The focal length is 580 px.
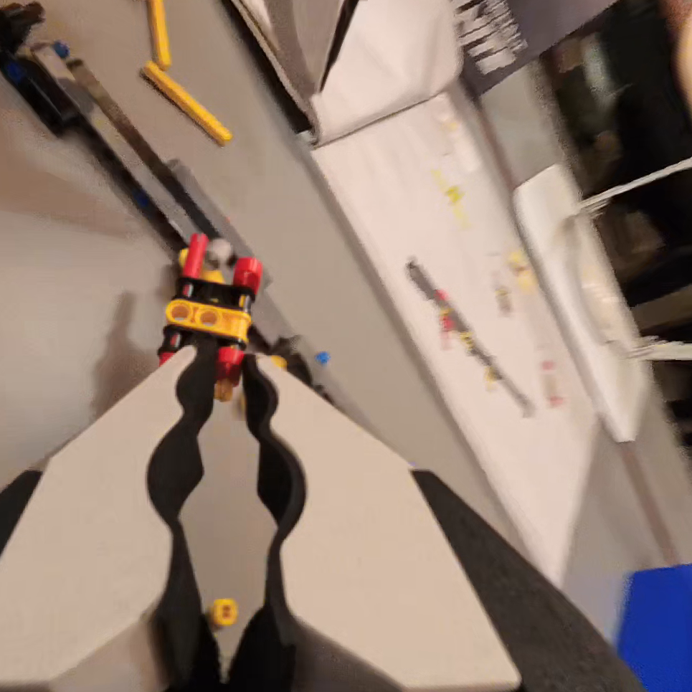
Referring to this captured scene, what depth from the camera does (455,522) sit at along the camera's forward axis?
0.087m

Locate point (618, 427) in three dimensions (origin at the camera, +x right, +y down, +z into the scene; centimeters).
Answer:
(21.2, 7.0, 51.0)

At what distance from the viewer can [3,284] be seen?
0.141 m

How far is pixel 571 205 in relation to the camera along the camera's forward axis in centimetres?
60.0

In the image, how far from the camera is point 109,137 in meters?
0.177

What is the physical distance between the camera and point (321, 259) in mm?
262

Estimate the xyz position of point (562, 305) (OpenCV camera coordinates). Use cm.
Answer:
(16.0, -2.7, 49.5)

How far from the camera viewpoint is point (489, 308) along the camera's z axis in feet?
1.246

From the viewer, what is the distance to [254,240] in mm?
230

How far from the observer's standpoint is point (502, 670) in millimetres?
66

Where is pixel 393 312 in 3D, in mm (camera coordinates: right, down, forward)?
(20, -15, 294)

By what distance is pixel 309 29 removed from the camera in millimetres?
162
